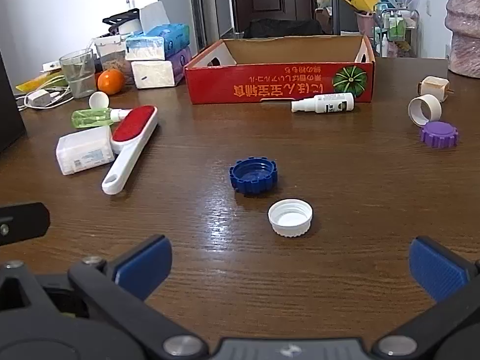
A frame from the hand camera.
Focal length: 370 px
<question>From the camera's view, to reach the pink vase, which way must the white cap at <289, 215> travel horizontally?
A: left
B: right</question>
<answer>B: right</answer>
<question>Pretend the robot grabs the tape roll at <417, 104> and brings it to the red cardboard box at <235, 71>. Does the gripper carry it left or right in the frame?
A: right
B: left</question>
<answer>B: left</answer>
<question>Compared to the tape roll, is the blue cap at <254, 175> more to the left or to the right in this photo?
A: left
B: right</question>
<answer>A: left</answer>
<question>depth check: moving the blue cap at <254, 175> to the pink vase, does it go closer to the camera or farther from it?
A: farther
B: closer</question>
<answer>A: farther</answer>
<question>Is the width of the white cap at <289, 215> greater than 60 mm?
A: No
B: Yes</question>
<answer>A: No</answer>
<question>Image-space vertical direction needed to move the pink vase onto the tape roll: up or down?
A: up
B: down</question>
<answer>B: down</answer>
